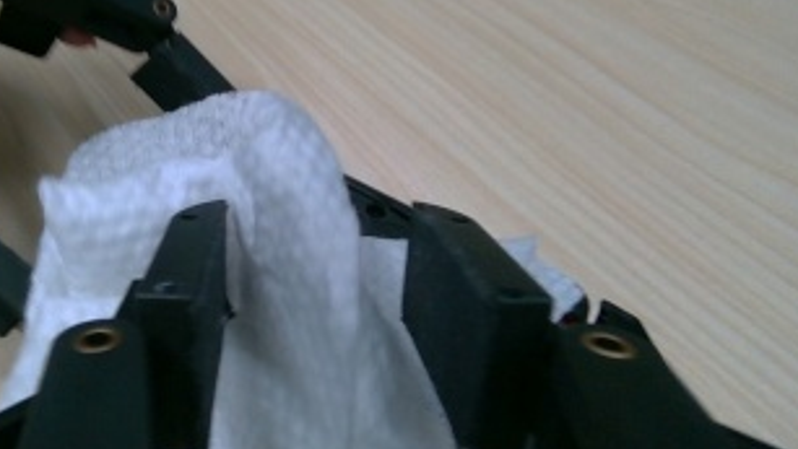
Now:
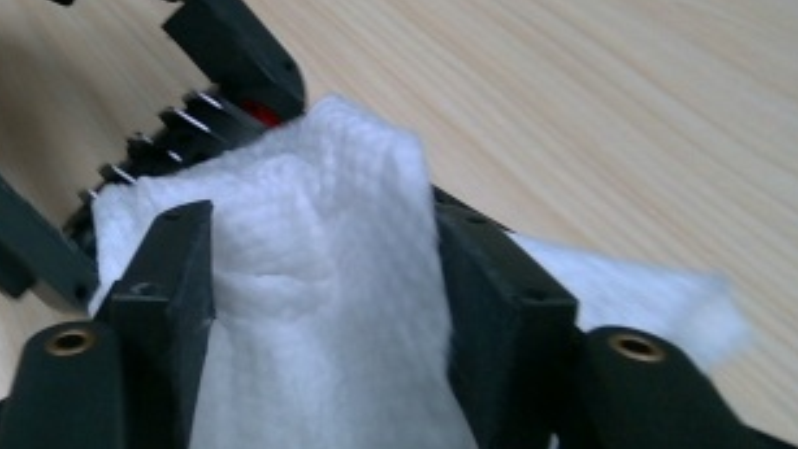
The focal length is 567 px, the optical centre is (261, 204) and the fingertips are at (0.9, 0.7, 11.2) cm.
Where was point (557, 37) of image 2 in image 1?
[522, 38]
